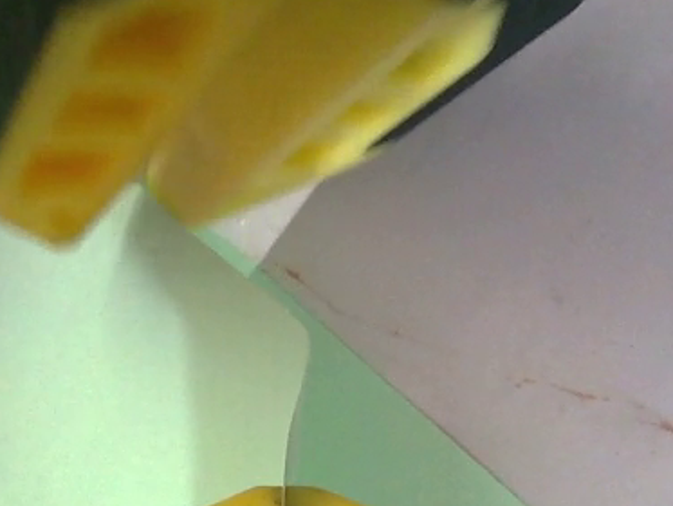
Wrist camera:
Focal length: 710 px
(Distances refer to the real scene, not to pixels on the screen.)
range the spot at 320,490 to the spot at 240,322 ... 6 centimetres
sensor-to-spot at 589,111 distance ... 15 centimetres
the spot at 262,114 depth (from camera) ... 10 centimetres
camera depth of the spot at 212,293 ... 15 centimetres
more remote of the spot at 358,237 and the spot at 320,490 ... the spot at 358,237
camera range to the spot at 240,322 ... 14 centimetres
